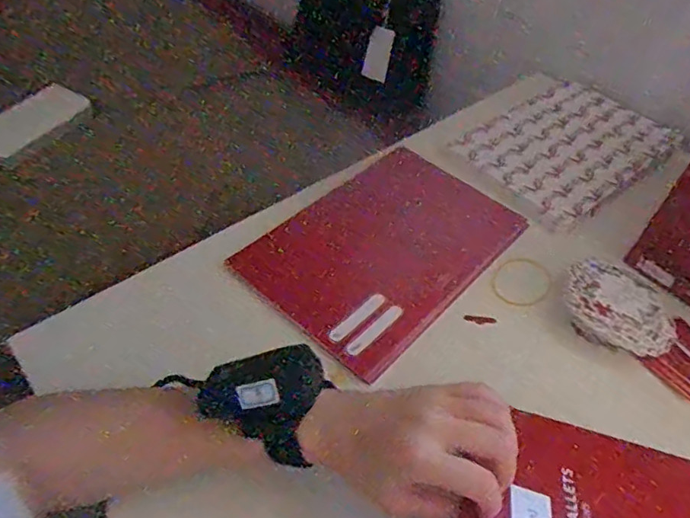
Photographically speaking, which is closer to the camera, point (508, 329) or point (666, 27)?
point (508, 329)

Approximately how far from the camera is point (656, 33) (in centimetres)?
66.9

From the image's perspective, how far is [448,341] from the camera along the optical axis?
458 millimetres

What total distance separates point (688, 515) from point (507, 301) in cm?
21.1

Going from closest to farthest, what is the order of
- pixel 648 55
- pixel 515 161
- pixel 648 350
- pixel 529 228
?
pixel 648 350
pixel 529 228
pixel 515 161
pixel 648 55

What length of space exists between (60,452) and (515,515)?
273mm

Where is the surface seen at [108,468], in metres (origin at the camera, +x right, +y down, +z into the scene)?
(-0.142, 0.127, 0.333)

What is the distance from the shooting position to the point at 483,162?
0.601 metres

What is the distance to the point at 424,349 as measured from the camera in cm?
45.2

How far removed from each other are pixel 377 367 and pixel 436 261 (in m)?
0.125

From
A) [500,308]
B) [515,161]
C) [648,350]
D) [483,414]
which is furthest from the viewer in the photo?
[515,161]

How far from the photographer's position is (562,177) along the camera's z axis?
591mm

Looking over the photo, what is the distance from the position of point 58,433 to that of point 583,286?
1.338 feet

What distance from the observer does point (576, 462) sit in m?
0.363

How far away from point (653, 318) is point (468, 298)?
158 millimetres

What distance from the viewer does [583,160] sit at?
61.0 cm

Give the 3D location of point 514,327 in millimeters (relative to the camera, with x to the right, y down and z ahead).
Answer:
(152, 61, 470)

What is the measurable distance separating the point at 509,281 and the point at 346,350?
0.174 meters

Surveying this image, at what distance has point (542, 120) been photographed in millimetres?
658

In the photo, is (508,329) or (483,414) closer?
(483,414)

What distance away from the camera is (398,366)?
0.440 m

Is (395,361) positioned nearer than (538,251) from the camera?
Yes

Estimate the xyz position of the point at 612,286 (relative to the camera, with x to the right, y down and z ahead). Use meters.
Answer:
(0.236, 0.024, 0.461)
